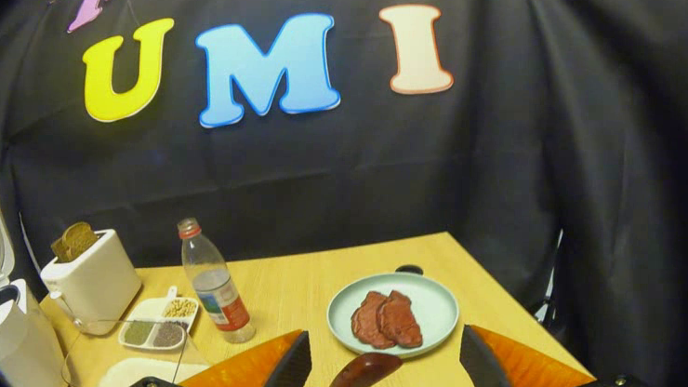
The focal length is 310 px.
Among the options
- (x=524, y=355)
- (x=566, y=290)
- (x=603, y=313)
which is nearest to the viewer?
(x=524, y=355)

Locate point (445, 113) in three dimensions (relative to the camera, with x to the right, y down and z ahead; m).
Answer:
(0.256, -0.238, 0.715)

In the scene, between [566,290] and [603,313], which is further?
[566,290]

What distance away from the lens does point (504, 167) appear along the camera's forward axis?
708 mm

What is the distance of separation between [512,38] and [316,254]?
2.764 feet

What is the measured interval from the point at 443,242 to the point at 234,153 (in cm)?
55.7

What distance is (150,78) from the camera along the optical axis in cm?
62.9

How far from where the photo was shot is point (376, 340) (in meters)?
0.36

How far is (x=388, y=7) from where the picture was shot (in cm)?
65.3

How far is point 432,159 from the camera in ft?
2.44

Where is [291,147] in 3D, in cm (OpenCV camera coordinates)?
(-12.9, -12.7, 71.6)

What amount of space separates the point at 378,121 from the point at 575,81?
1.763ft

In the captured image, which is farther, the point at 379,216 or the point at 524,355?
the point at 379,216

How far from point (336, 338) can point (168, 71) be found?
0.81 metres

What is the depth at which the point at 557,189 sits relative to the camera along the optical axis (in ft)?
2.13

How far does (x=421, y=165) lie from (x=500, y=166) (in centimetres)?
21.6

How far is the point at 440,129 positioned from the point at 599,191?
44.1cm

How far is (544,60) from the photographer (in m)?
0.62

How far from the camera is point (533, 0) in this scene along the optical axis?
0.59 m

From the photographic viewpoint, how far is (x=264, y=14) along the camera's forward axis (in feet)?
2.08

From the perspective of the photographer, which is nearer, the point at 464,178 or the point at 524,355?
the point at 524,355

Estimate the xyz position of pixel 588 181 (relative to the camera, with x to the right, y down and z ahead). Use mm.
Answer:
(569, -40, 530)

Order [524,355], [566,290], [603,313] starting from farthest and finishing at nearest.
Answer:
[566,290] → [603,313] → [524,355]
